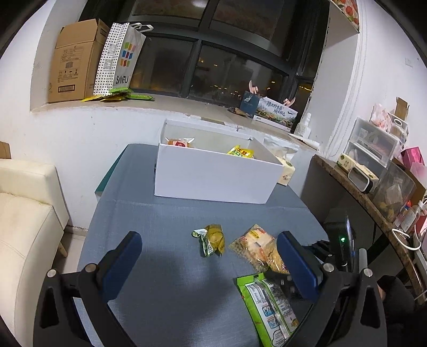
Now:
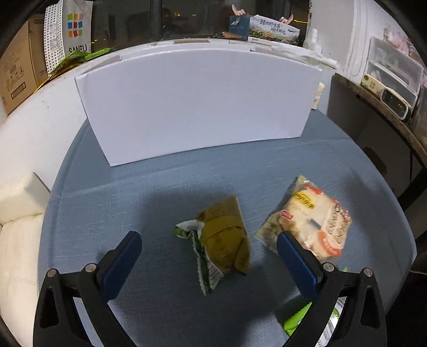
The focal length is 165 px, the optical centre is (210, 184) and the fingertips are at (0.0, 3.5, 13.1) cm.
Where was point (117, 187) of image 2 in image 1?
[159, 208]
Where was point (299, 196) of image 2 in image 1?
[251, 232]
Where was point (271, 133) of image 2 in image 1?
[246, 199]
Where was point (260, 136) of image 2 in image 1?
[240, 200]
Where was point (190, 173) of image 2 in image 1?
[200, 211]
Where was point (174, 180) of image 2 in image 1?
[192, 213]
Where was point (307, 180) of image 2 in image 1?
[258, 227]
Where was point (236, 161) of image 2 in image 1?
[224, 211]
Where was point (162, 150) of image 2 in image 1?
[187, 196]
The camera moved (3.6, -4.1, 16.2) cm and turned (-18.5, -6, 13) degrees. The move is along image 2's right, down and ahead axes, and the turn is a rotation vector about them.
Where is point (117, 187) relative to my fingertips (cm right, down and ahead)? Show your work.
In image 1: (159, 208)
Lens distortion: too large to triangulate
Estimated depth: about 15.8 cm
Right of the camera: about -10.1 cm
Down from the camera: about 0.3 cm
From the fingertips = (right, down, depth) - fingertips = (-10.1, 0.3, 15.8) - (0.0, 3.5, 13.1) = (-10.1, -3.2, 2.7) cm
Would closing now pinch that exact spot? no
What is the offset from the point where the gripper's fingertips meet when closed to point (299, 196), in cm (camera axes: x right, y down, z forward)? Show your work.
In image 1: (251, 232)
Lens distortion: too large to triangulate
Estimated depth: about 13.6 cm
Right of the camera: about 8.2 cm
Down from the camera: about 1.0 cm
From the fingertips = (right, down, depth) - fingertips = (8.2, 1.0, 13.6) - (0.0, 3.5, 13.1) = (8.2, -2.5, 0.5) cm
Would closing now pinch that exact spot? no
